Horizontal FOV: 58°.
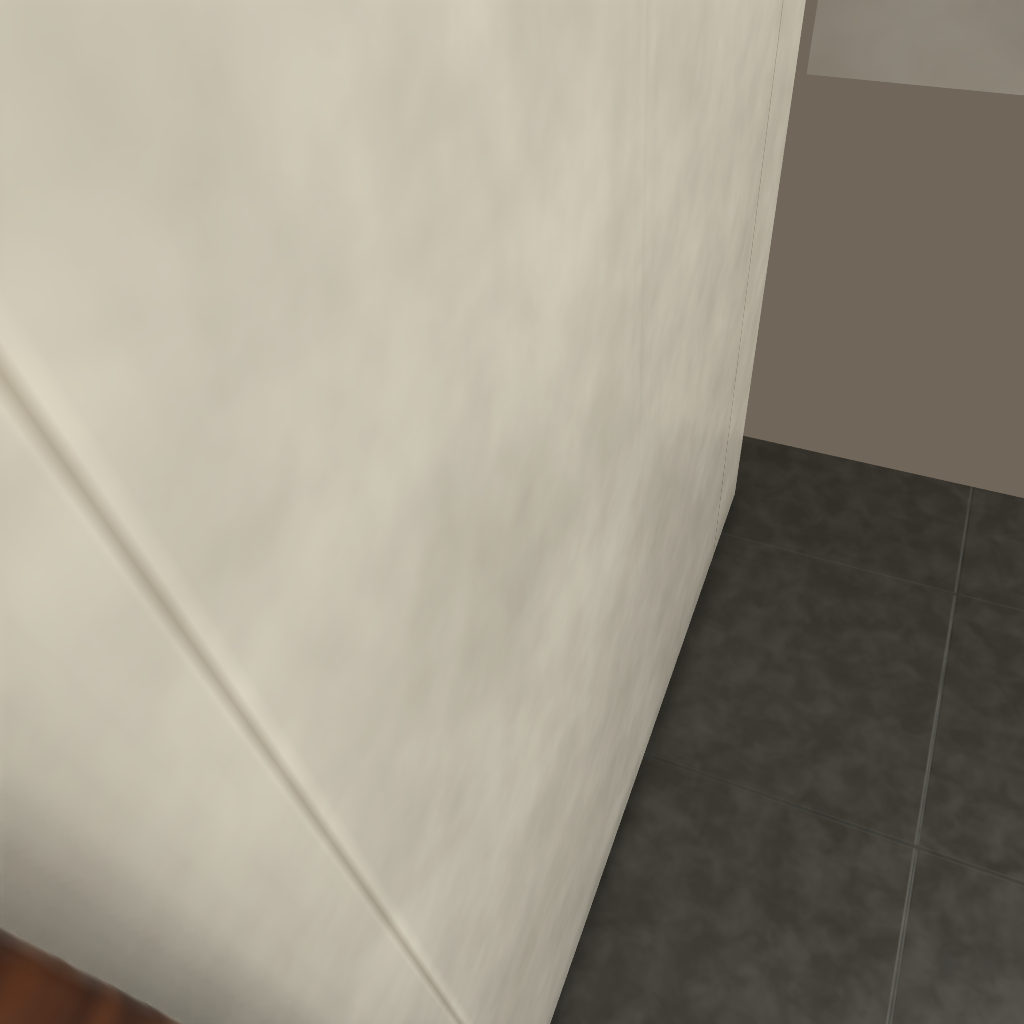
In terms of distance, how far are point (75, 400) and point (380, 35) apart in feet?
0.515

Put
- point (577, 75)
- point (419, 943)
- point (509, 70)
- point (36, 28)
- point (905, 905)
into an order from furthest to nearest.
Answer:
point (905, 905), point (419, 943), point (577, 75), point (509, 70), point (36, 28)

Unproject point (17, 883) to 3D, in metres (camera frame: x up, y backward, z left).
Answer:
(-0.094, -0.234, 0.126)

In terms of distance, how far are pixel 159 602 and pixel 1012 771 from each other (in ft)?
4.656

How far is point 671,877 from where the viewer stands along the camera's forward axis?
130.3 centimetres

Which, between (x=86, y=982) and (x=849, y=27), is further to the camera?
(x=849, y=27)

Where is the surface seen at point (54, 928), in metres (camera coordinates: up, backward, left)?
(-0.114, -0.251, 0.125)

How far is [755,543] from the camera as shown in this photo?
1.649 metres

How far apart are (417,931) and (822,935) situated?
884 mm

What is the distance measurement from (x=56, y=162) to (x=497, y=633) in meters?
0.406

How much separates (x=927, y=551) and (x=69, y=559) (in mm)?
1613

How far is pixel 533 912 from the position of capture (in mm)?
899

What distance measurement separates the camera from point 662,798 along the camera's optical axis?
4.512 ft

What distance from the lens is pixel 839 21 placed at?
8.297ft

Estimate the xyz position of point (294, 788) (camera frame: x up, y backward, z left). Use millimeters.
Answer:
(-109, -363, 86)

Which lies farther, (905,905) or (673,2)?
(905,905)

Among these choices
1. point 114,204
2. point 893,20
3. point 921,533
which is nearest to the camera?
point 114,204

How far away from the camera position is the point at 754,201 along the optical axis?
1.068m

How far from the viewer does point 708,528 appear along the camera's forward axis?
57.74 inches

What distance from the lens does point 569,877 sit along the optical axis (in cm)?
105.0

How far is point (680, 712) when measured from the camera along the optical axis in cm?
145.9

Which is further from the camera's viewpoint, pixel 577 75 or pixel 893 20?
pixel 893 20

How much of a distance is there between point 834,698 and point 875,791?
154mm
